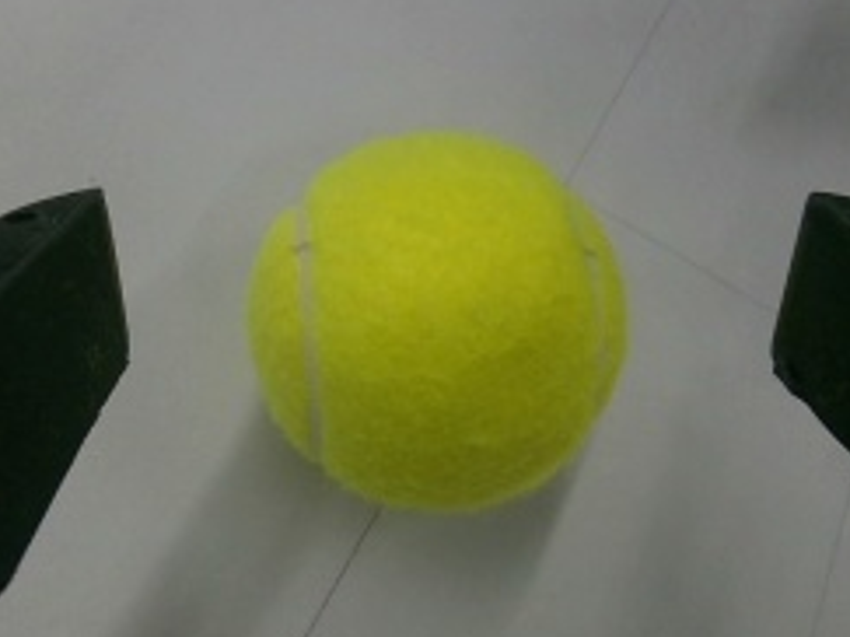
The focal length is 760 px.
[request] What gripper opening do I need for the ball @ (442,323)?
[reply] Roughly 61 millimeters.
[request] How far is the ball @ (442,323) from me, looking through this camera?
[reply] Roughly 107 millimeters.
